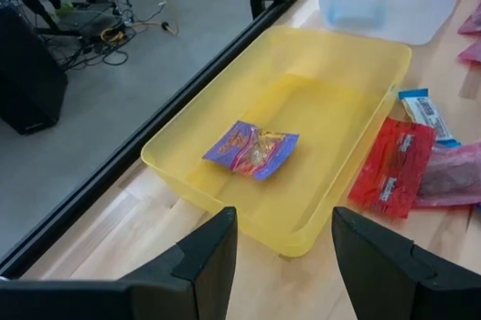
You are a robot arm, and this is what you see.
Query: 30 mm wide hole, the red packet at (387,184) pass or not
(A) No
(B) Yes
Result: A
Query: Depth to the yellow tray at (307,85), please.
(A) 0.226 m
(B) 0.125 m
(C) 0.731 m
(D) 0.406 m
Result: D
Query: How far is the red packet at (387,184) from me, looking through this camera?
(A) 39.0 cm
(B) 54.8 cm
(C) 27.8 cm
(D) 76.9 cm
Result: C
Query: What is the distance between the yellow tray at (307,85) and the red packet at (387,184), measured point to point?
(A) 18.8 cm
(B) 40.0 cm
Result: A
